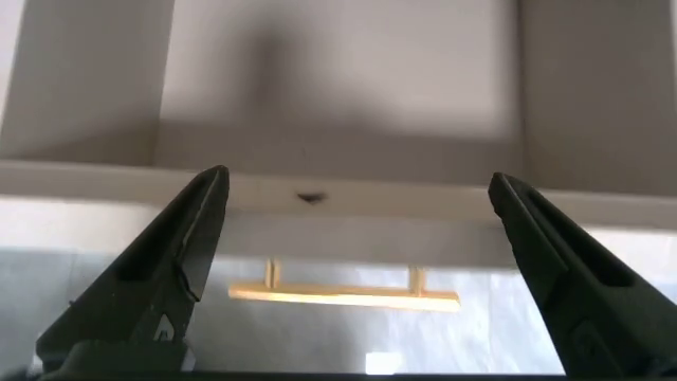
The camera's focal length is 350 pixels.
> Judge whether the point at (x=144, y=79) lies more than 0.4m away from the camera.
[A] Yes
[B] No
[B]
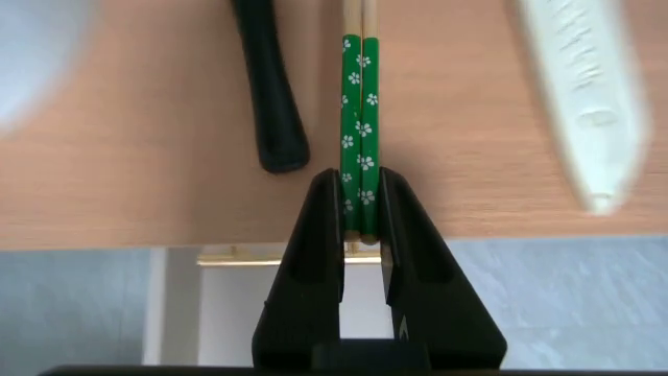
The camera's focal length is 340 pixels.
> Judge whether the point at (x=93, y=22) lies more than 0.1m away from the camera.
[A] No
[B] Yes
[B]
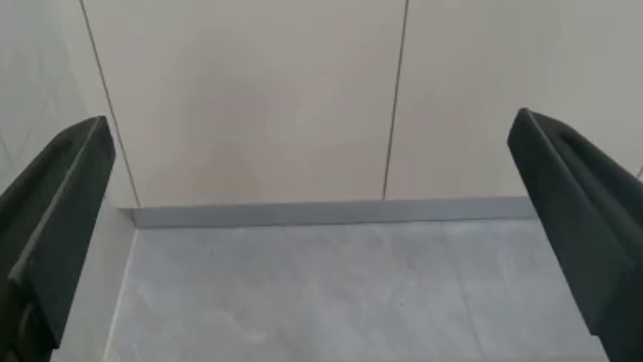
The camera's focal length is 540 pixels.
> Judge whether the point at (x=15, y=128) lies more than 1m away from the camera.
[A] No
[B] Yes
[A]
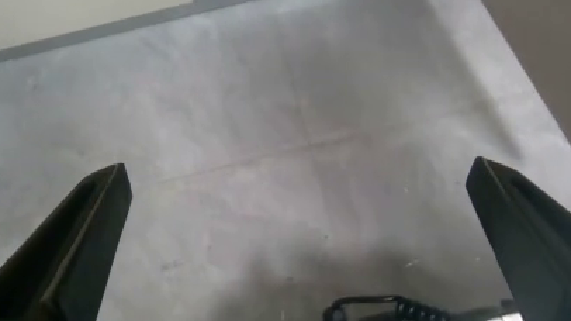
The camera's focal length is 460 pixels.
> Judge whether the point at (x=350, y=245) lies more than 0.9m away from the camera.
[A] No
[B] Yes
[A]
